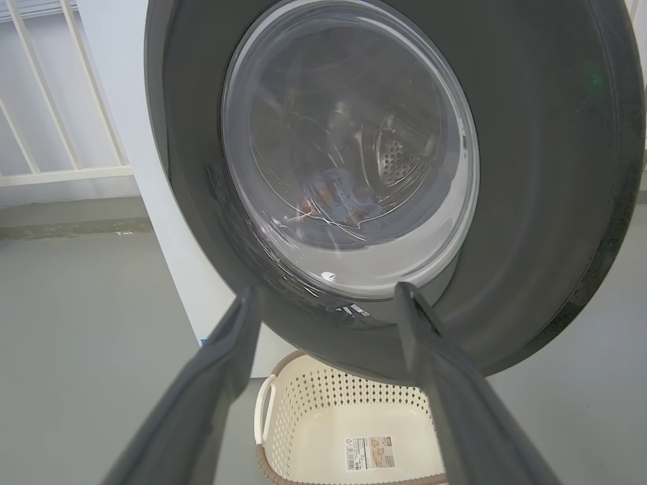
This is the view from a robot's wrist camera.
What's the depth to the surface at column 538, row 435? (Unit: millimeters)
About 501 mm
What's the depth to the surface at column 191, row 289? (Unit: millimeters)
About 531 mm
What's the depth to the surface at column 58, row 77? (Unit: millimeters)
About 1058 mm
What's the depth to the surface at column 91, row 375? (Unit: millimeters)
About 686 mm
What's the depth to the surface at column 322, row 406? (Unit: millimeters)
About 581 mm
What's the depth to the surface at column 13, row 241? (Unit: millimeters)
About 1228 mm
